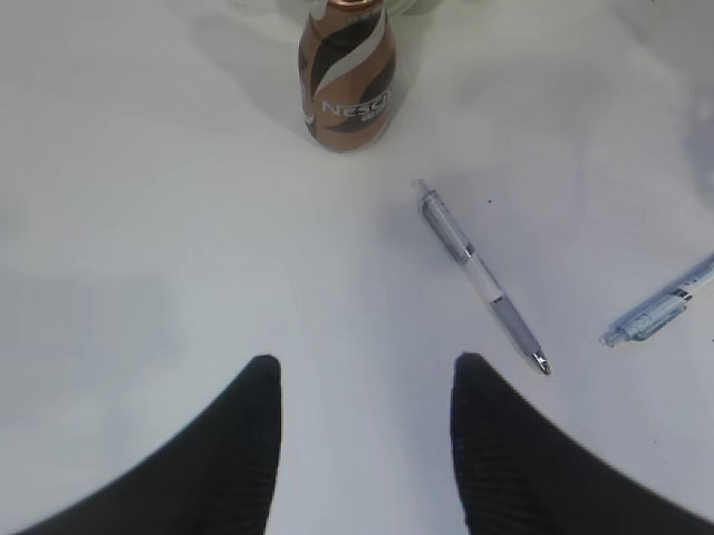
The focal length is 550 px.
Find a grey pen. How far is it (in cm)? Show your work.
Position in the image: (480, 280)
Endpoints: (419, 189), (548, 374)
Size in pixels = √((548 − 419)² + (374 − 189)²) = 226 px
Physical size ≈ 14.5 cm
Distance = focal length × physical size / size in pixels = 550 × 14.5 / 226 = 35.3 cm
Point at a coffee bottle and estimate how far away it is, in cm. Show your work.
Position in the image: (347, 78)
Endpoints: (299, 76), (394, 76)
Size in pixels = 394 − 299 = 95 px
Physical size ≈ 5.4 cm
Distance = focal length × physical size / size in pixels = 550 × 5.4 / 95 = 31.3 cm
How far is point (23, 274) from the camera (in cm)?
35.0
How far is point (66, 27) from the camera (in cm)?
39.7
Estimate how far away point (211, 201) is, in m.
0.37
